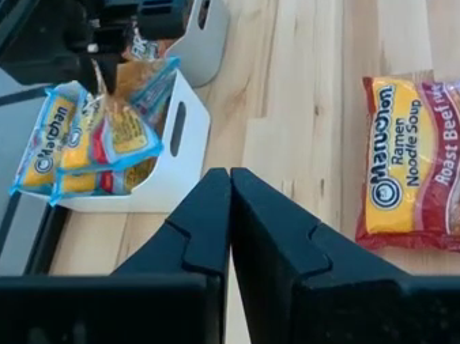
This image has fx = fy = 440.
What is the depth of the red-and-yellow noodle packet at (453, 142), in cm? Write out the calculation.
Actual size ≈ 12.2 cm
Edges: (452, 82), (455, 249)
Apparent size = sqrt((455 - 452)^2 + (249 - 82)^2) = 167 px
Depth = focal length * actual size / apparent size = 440 * 12.2 / 167 = 32.1 cm
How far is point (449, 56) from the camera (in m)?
0.383
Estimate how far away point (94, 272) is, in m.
0.493
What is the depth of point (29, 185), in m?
0.468
